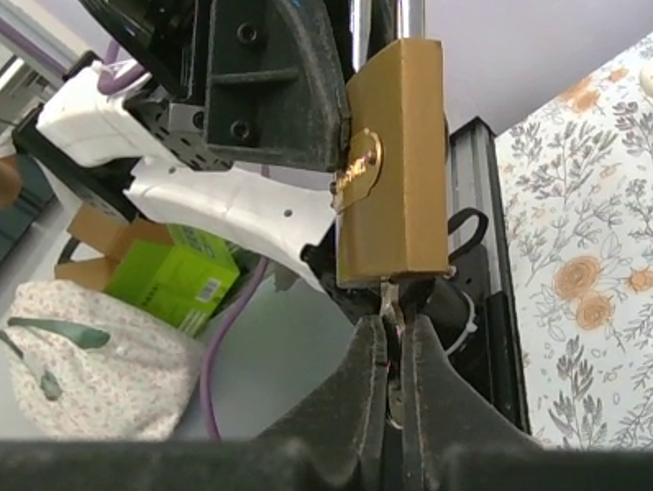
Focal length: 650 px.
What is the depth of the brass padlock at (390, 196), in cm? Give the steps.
Actual size ≈ 4.5 cm
Edges: (387, 49), (393, 280)
Size in the image = √((393 - 387)² + (280 - 49)²) = 231 px
Distance from the camera = focal length · actual size / size in the image = 650 · 4.5 / 231 = 12.7 cm
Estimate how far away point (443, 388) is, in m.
0.099
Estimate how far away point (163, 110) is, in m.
0.351
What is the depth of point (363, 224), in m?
0.136
